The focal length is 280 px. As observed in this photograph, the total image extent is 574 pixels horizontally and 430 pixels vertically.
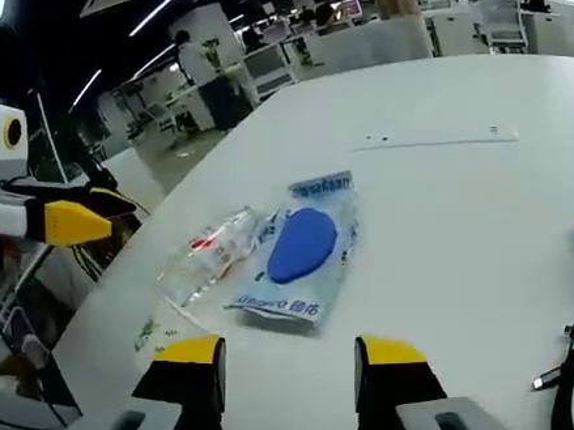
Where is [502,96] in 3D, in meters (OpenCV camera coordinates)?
(0.456, -0.250, 0.408)

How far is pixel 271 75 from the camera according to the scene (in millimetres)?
2695

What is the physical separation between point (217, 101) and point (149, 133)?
1.99 m

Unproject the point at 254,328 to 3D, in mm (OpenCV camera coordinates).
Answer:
(-34, 118, 269)

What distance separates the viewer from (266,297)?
283 millimetres

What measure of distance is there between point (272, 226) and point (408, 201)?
0.18m

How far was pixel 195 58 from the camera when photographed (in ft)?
10.13

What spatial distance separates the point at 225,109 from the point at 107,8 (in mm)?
2598

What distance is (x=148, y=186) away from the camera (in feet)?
6.56

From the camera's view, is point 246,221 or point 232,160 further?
point 232,160

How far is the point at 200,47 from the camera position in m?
3.02

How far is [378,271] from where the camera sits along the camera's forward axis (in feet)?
0.86

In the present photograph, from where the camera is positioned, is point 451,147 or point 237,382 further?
point 451,147

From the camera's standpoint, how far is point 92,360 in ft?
1.01

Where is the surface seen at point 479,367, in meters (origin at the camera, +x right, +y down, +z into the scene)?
(0.147, 0.117, 0.148)

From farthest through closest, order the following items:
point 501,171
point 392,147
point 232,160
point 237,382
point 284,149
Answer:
point 232,160 → point 284,149 → point 392,147 → point 501,171 → point 237,382

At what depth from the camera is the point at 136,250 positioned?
19.98 inches

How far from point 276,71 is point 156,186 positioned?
1729 millimetres

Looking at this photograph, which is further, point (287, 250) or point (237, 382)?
point (287, 250)

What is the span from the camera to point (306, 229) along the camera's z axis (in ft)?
1.10

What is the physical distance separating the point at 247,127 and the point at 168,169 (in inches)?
126.31

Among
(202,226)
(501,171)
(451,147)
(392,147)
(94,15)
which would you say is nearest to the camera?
(501,171)

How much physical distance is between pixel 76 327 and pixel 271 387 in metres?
0.44
